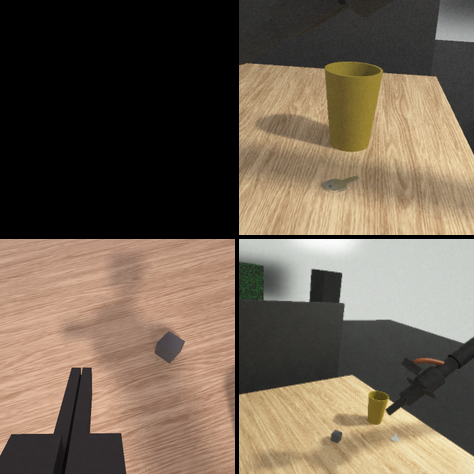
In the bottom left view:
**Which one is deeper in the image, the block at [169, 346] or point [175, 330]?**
point [175, 330]

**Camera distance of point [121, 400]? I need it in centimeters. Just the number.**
26.3

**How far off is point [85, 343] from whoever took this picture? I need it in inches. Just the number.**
12.1

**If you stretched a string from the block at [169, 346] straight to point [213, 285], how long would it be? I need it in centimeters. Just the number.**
16.6

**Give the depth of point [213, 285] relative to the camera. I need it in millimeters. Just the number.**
364

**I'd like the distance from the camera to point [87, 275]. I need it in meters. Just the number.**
0.385

